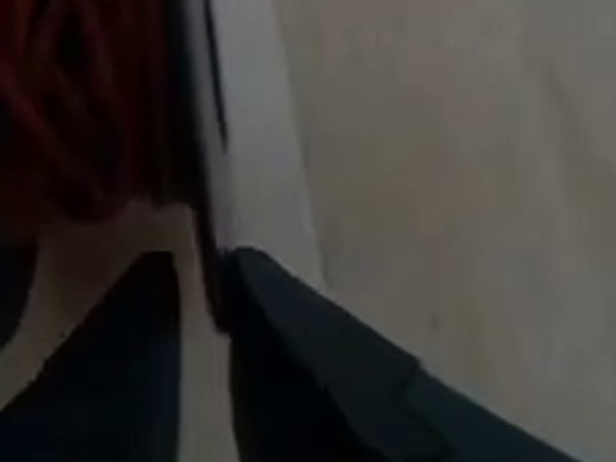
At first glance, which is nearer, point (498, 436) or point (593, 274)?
point (498, 436)

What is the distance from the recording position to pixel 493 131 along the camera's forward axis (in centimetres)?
15.2

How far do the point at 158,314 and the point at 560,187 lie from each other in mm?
86

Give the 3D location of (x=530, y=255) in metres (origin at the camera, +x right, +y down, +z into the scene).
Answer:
(0.033, 0.003, 0.146)

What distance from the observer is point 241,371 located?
0.09m

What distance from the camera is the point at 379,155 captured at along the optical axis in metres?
0.15

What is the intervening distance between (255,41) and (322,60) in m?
0.01

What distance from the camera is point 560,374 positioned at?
14.1 centimetres

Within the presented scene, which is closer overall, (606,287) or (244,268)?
(244,268)

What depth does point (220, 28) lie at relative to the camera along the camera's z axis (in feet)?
0.50

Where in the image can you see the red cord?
(66, 52)

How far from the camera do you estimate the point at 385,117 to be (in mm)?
150

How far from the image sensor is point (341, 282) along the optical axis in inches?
5.50

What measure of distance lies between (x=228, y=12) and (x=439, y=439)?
4.05 inches

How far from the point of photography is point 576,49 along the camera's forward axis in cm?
16.0

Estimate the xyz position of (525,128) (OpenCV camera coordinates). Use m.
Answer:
(0.034, -0.017, 0.154)

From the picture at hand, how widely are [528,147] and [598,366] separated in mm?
35
